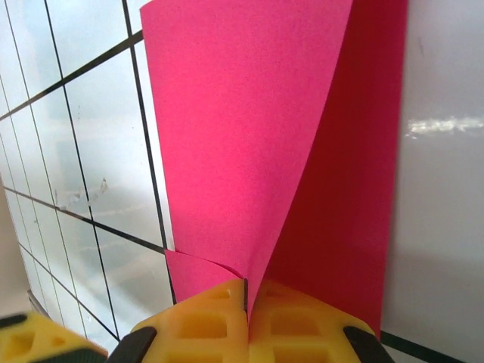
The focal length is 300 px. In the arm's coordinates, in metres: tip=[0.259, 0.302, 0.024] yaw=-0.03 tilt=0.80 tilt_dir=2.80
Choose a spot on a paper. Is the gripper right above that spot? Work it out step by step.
Paper: at (193, 275)
Going straight down, the gripper lands at: (268, 282)
Gap right in the image ≈ -0.045 m
Gap up in the image ≈ -0.015 m (measured in the arm's xy plane; from this camera angle, the point appears above the landing spot)
Image right, in the arm's axes = (cos(yaw), sin(yaw)) = (cos(-0.03), sin(-0.03)) = (1.000, -0.030)
Image up, in the arm's axes = (-sin(yaw), cos(yaw)) = (0.030, 1.000)
Move = gap right × image right + gap up × image up = -0.045 × (1.000, -0.030) + (-0.015) × (0.030, 1.000) = (-0.045, -0.014) m
Target = tip + move = (0.259, 0.302) + (-0.045, -0.014) = (0.214, 0.288) m
Length of the move = √((-0.045)² + (-0.014)²) = 0.047 m
Lined up (within 0.02 m)? 0.047 ≥ 0.02, so no
